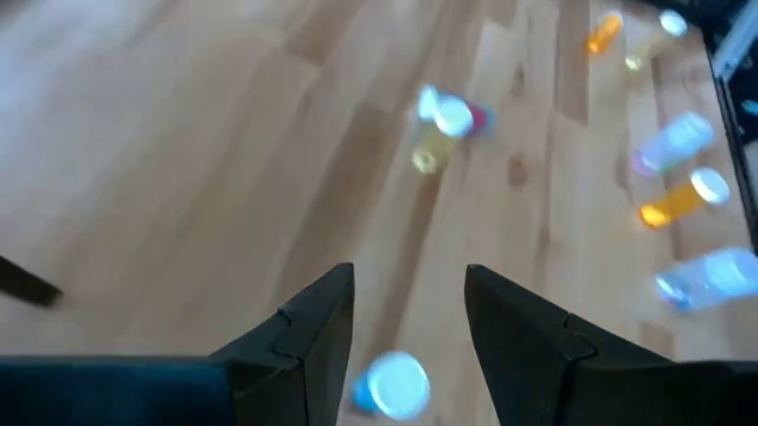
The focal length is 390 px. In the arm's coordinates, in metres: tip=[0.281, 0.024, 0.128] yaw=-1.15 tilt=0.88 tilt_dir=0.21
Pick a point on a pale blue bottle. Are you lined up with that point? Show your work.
Pale blue bottle: pixel (394, 385)
Going straight down, the gripper lands at: (339, 360)
Offset right in the image: about 0.017 m
Offset up in the image: about -0.020 m
Image right, in the arm's axes = (cos(yaw), sin(yaw)) = (cos(-1.15), sin(-1.15)) = (0.408, -0.913)
Image up, in the arm's axes = (-sin(yaw), cos(yaw)) = (0.913, 0.408)
Move = offset right * image right + offset up * image up = 0.017 * (0.408, -0.913) + (-0.020) * (0.913, 0.408) = (-0.011, -0.024) m
New position = tip + move = (0.281, 0.024) + (-0.011, -0.024) = (0.270, 0.000) m
Distance to move = sqrt((-0.011)^2 + (-0.024)^2) = 0.026 m
Lined up (within 0.02 m)? 0.026 >= 0.02, so no
